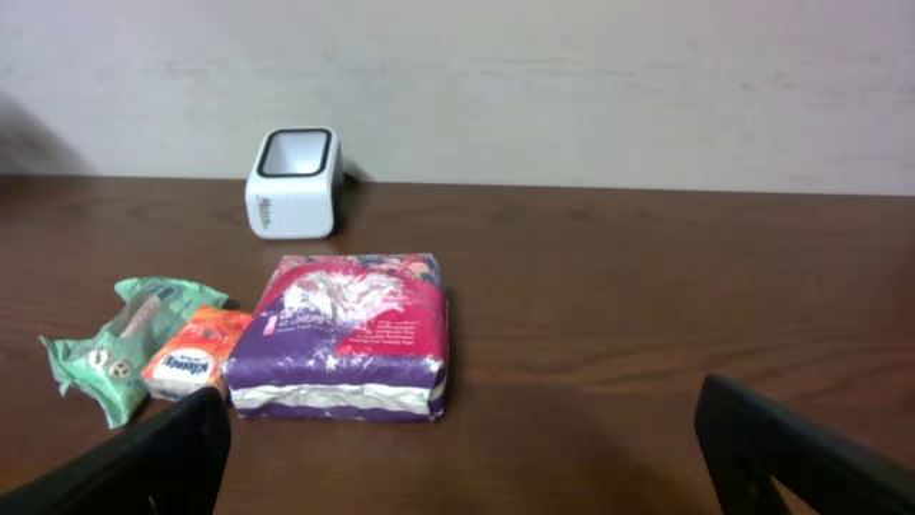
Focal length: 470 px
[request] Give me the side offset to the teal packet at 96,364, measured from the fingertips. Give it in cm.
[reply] Left by 22.5 centimeters.
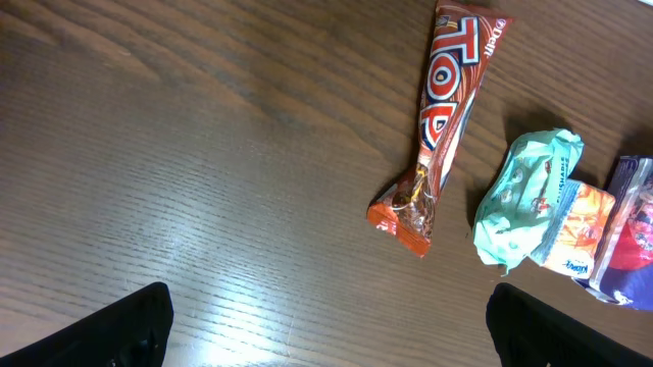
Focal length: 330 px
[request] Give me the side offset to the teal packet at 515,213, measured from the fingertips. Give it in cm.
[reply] Right by 13.7 centimeters.
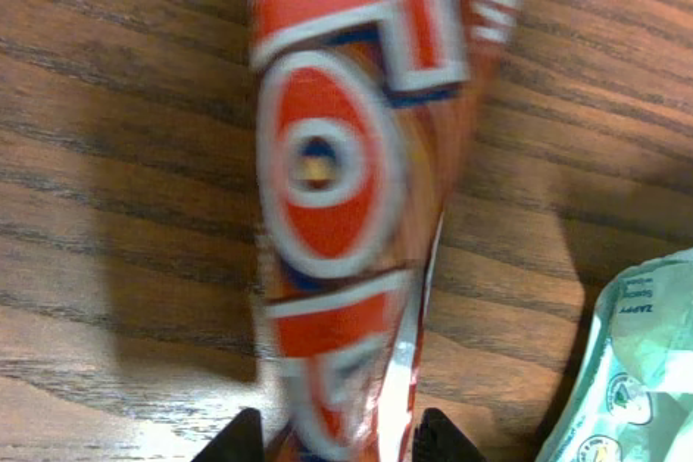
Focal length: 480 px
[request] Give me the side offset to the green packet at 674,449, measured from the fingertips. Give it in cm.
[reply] Right by 7.0 centimeters.
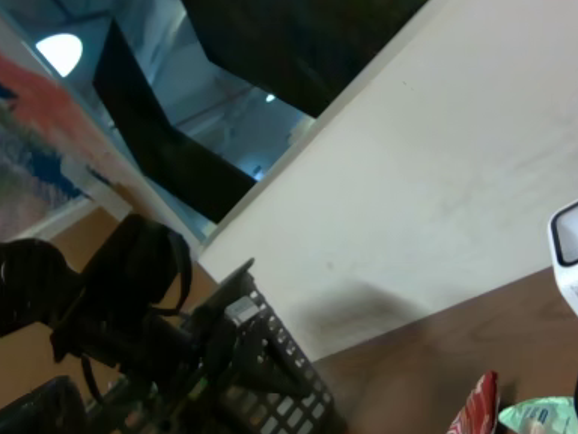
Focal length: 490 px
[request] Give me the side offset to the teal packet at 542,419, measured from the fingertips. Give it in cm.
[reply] Right by 17.4 centimeters.
